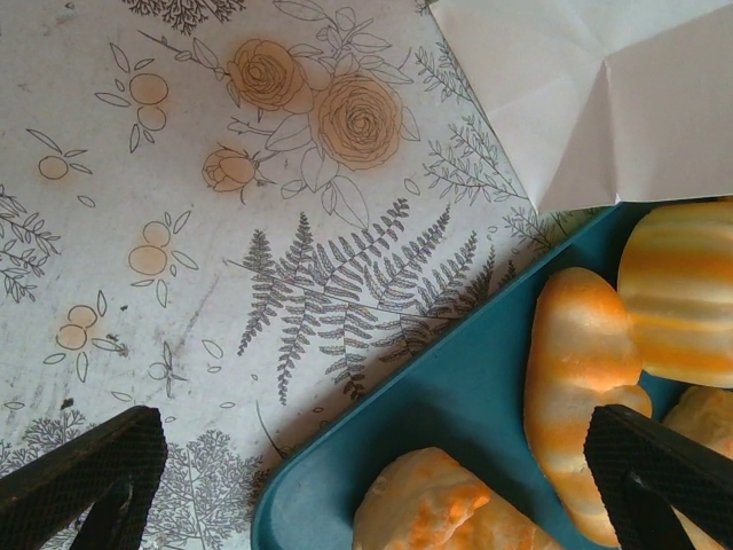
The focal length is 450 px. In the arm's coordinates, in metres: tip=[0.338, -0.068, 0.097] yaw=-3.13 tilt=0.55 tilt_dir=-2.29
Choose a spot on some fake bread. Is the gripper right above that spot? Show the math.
Fake bread: at (426, 503)
Spot straight below the gripper: (287, 342)
Gap right in the image ≈ 0.040 m
Gap up in the image ≈ -0.054 m
Image right, in the arm's axes = (cos(yaw), sin(yaw)) = (cos(-3.13), sin(-3.13)) = (-1.000, -0.012)
Image up, in the arm's axes = (-sin(yaw), cos(yaw)) = (0.012, -1.000)
Move = gap right * image right + gap up * image up = 0.040 * (-1.000, -0.012) + (-0.054) * (0.012, -1.000) = (-0.041, 0.054) m
New position = tip + move = (0.338, -0.068) + (-0.041, 0.054) = (0.297, -0.014) m
Length of the move = sqrt((-0.041)^2 + 0.054^2) = 0.068 m
Lined up (within 0.02 m)? 0.068 >= 0.02, so no
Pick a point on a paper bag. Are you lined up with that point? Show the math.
Paper bag: at (604, 96)
Spot straight below the gripper: (287, 342)
Gap right in the image ≈ 0.109 m
Gap up in the image ≈ 0.094 m
Image right, in the arm's axes = (cos(yaw), sin(yaw)) = (cos(-3.13), sin(-3.13)) = (-1.000, -0.012)
Image up, in the arm's axes = (-sin(yaw), cos(yaw)) = (0.012, -1.000)
Move = gap right * image right + gap up * image up = 0.109 * (-1.000, -0.012) + 0.094 * (0.012, -1.000) = (-0.108, -0.095) m
New position = tip + move = (0.338, -0.068) + (-0.108, -0.095) = (0.230, -0.163) m
Length of the move = sqrt((-0.108)^2 + (-0.095)^2) = 0.144 m
Lined up (within 0.02 m)? 0.144 >= 0.02, so no
